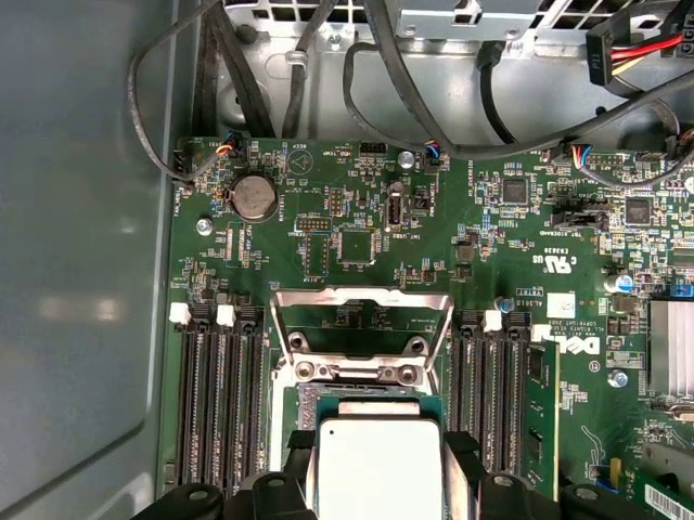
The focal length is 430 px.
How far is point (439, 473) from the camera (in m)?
0.124
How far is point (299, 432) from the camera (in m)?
0.134
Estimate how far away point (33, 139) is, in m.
0.119
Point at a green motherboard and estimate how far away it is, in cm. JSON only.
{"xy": [548, 264], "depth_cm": 20.0}
